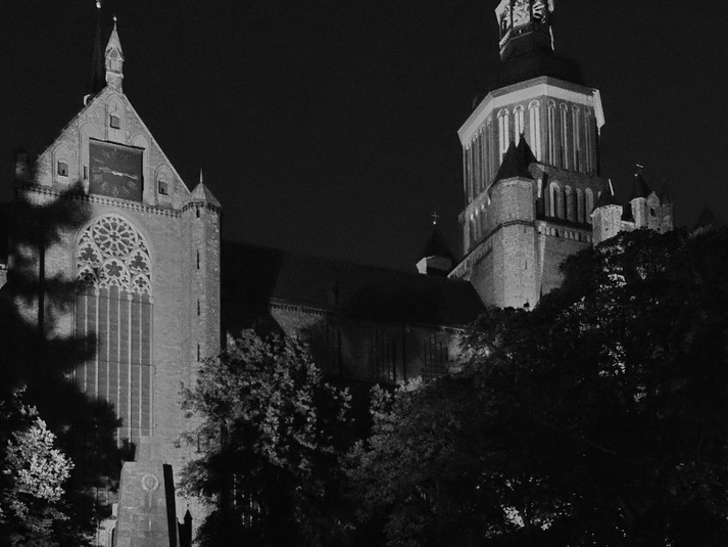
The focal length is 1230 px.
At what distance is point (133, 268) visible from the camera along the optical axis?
48.8 meters

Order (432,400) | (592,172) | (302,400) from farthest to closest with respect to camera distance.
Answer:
(592,172)
(302,400)
(432,400)

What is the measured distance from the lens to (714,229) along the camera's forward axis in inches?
1272

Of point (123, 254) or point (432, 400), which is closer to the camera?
point (432, 400)

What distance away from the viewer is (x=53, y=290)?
151 feet

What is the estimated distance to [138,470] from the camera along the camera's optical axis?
111ft

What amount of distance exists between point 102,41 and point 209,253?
17502 mm

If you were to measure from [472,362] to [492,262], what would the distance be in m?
32.1

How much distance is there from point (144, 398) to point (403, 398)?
11.8 metres

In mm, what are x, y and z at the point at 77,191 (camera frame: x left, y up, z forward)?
(11245, 3206, 47737)

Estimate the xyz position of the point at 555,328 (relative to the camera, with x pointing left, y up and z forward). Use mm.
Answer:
(-5202, -1498, 34121)

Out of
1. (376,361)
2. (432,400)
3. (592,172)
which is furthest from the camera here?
(592,172)

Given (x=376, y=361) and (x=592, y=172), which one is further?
(x=592, y=172)

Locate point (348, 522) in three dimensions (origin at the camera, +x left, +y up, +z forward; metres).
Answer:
(0.54, -8.71, 43.34)

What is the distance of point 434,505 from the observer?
35.7m

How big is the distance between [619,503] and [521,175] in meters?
40.0

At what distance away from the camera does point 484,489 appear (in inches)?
1325

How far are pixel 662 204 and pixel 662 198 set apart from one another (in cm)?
44

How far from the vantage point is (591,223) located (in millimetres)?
70433

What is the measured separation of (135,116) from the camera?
50477 millimetres

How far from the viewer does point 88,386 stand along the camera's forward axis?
152 ft

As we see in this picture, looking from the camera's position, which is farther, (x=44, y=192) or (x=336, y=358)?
(x=336, y=358)

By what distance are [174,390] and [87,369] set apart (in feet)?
12.2
